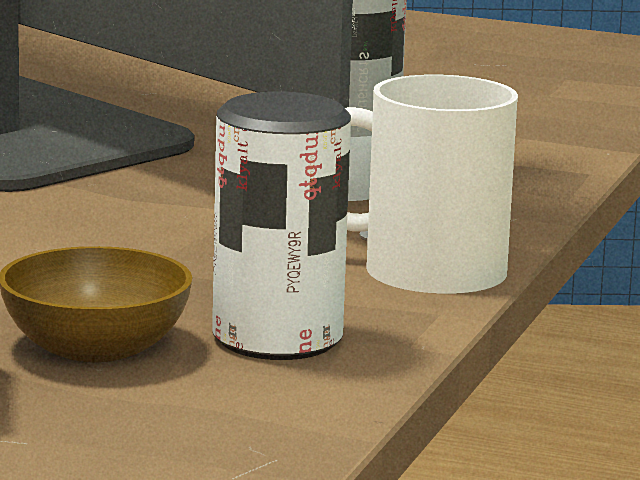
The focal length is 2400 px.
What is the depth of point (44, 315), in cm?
114.8
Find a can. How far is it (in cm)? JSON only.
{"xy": [280, 224], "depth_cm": 116.3}
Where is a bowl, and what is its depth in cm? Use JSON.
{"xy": [95, 287], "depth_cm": 122.8}
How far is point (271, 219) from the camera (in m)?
1.162
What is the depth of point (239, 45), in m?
1.376
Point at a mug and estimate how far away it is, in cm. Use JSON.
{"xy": [439, 182], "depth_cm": 127.3}
